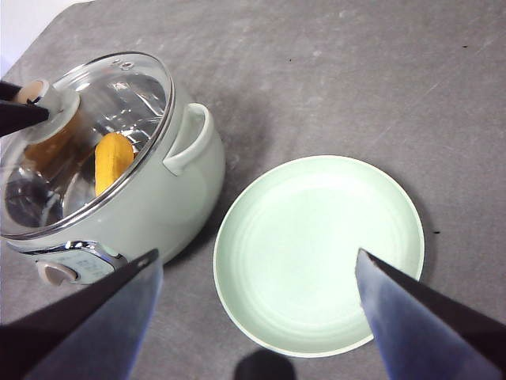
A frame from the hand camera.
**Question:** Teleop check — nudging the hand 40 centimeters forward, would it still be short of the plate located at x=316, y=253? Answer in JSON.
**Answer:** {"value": false}

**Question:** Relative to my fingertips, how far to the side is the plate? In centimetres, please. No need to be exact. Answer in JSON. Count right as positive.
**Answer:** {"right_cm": 6}

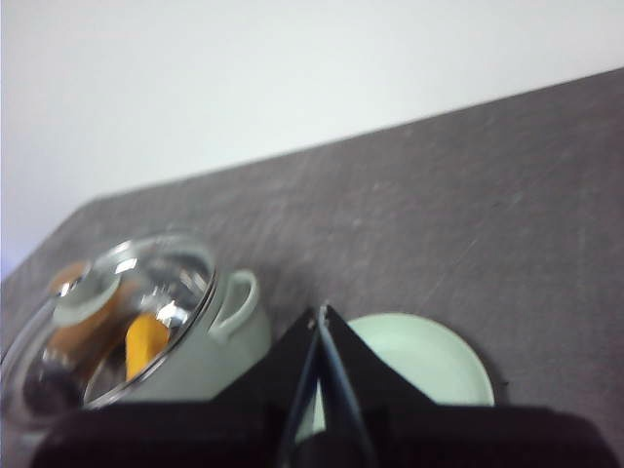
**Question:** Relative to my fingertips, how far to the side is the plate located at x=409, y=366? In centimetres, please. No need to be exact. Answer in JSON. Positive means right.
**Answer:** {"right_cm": 9}

